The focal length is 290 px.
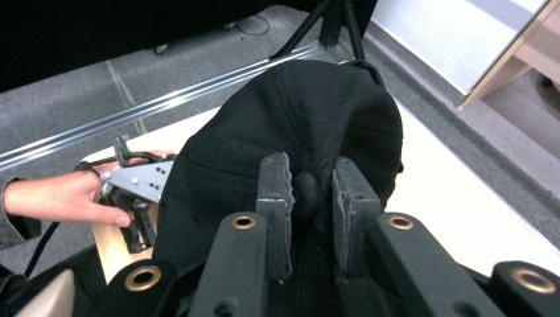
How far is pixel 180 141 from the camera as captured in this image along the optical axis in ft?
1.680

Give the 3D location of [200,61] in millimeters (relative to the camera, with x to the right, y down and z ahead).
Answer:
(-422, -514, 1521)

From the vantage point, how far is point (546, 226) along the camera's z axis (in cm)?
114.2

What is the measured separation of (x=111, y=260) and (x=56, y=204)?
11.3cm

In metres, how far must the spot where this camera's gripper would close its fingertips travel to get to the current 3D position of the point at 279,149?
0.019

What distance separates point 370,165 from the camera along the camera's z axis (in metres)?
0.166

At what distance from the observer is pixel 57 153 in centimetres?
118.9

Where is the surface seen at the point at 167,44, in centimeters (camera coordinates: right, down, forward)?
(-58.6, -59.4, 148.9)

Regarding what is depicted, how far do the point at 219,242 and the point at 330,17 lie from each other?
1.613 metres

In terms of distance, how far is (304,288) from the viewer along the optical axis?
94 millimetres

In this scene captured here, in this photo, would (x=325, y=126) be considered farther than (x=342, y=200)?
Yes

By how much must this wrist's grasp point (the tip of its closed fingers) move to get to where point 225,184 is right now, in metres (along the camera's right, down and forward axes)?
(-0.033, 0.005, 0.016)

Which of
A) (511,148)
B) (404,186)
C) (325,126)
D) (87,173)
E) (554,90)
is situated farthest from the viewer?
(554,90)

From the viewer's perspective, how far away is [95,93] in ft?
4.416

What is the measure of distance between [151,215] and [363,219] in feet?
1.180

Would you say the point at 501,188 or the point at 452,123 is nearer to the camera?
the point at 501,188

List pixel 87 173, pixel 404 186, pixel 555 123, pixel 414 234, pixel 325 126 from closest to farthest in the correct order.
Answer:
pixel 414 234
pixel 325 126
pixel 87 173
pixel 404 186
pixel 555 123

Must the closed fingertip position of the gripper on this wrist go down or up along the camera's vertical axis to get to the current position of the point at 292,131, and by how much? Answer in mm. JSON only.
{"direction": "up", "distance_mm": 18}

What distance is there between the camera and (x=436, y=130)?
1379mm

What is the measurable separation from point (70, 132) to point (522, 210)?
75.69 inches

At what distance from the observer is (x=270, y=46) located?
5.337 feet

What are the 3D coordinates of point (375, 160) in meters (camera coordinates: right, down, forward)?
(0.055, 0.001, 0.166)

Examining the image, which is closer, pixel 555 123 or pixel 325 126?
pixel 325 126

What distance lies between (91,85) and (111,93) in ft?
0.378

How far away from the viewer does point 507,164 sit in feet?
4.239

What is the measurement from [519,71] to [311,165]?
1911 mm

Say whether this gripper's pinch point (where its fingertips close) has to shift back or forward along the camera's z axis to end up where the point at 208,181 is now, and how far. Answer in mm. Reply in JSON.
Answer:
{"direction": "forward", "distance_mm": 20}
